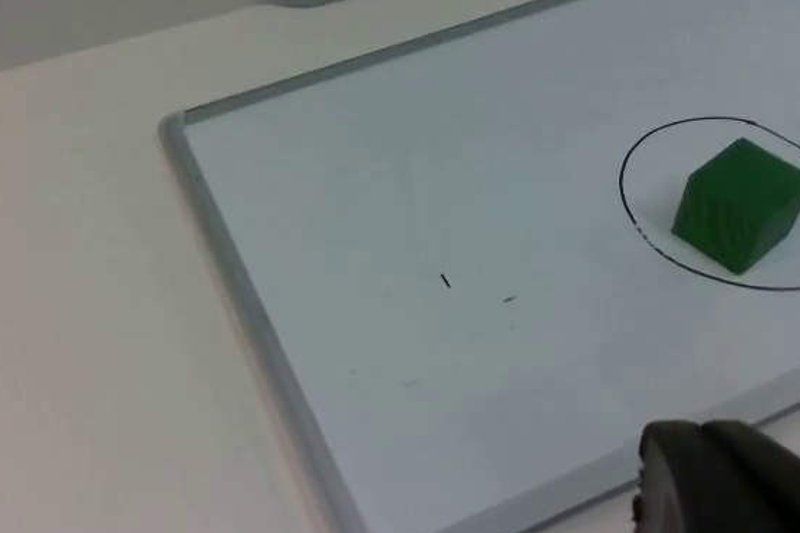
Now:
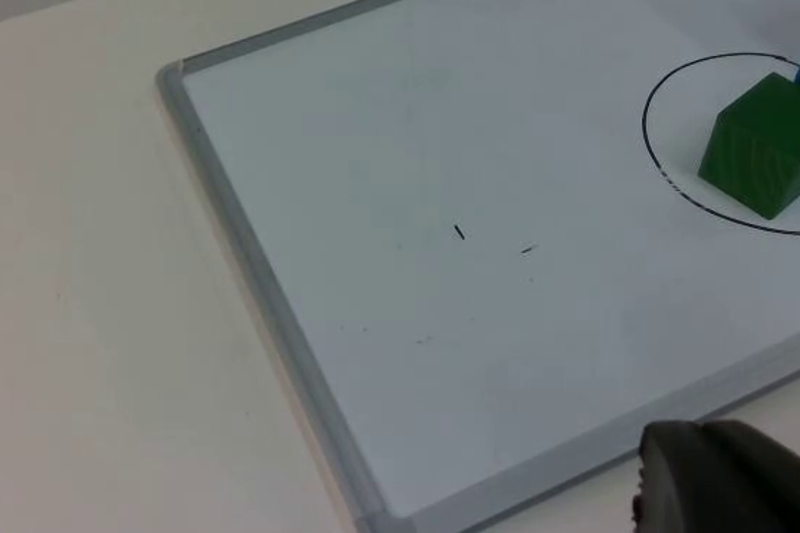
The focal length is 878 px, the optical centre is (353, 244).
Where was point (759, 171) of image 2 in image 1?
[728, 230]
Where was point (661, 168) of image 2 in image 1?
[637, 225]
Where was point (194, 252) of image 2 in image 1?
[191, 295]
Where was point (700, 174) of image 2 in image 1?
[673, 231]
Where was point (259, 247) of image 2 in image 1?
[254, 292]
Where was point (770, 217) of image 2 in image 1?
[739, 273]
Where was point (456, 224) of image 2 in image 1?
[442, 273]
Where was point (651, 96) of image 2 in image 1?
[628, 156]
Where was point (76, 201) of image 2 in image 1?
[79, 244]
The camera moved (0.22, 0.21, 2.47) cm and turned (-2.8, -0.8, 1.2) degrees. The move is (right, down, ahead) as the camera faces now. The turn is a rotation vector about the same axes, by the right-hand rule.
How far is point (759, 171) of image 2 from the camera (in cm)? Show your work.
Same point in image 1: (728, 230)
Lens distortion: small
With the camera's turn undone = (728, 230) rotated by (2.8, 0.8, -1.2) degrees = (743, 179)
Disparity in x = 743 - 759 = -16 px
Pixels from centre = 743 - 353 = 390 px
Depth = (focal length * move right - pixels from centre * move ahead) / disparity = (878 * 0.22 - 390 * 2.47) / (-16) = (193.16 - 963.3) / (-16) = -770.14 / (-16) = 48.1 cm
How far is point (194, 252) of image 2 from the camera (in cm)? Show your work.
Same point in image 1: (191, 295)
Lens distortion: small
With the camera's turn undone = (191, 295) rotated by (2.8, 0.8, -1.2) degrees = (205, 255)
Disparity in x = 205 - 194 = 11 px
Pixels from centre = 205 - 353 = -148 px
Depth = (focal length * move right - pixels from centre * move ahead) / disparity = (878 * 0.22 - (-148) * 2.47) / 11 = (193.16 - (-365.56)) / 11 = 558.72 / 11 = 50.8 cm
